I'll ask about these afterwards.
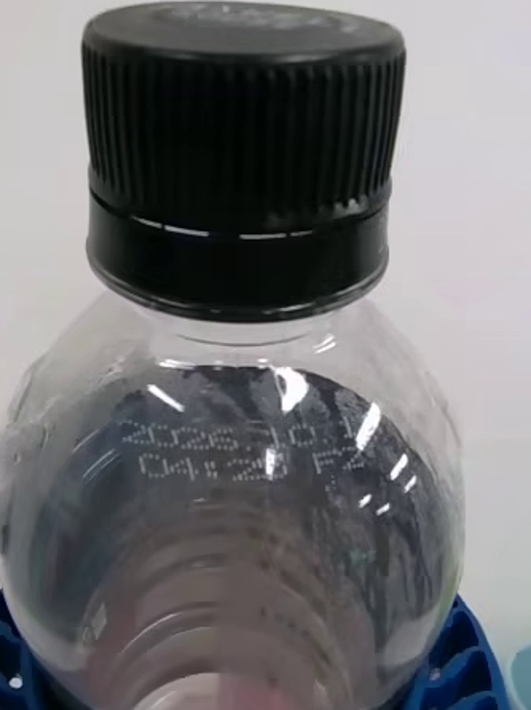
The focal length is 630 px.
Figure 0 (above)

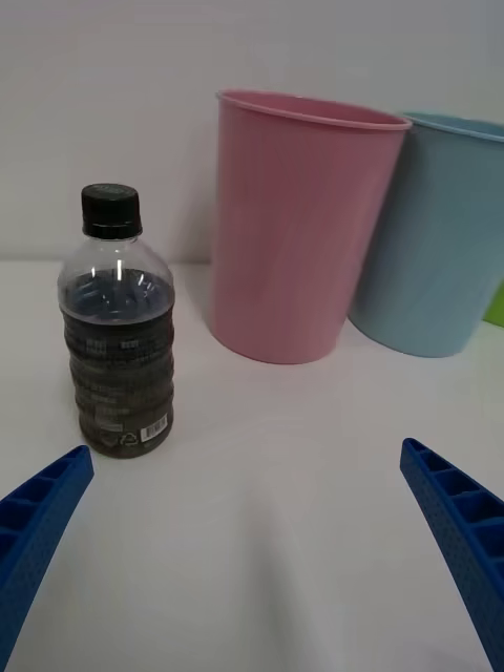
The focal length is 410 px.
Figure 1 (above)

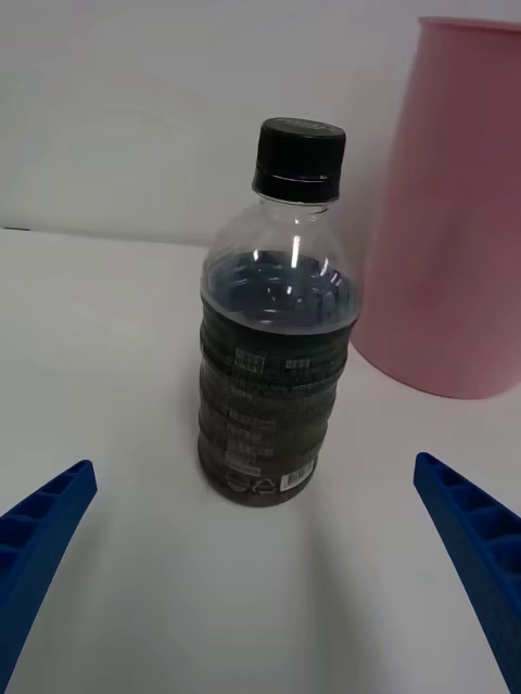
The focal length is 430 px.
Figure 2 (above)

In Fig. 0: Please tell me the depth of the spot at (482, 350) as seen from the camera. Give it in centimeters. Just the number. 44.4
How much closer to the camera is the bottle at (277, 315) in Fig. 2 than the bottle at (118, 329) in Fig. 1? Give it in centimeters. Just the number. 7.7
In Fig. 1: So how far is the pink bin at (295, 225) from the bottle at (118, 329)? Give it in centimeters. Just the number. 17.6
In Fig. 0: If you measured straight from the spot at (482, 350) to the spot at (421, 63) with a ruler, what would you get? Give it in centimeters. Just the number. 19.1
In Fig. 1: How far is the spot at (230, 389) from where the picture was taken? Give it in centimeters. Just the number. 37.9
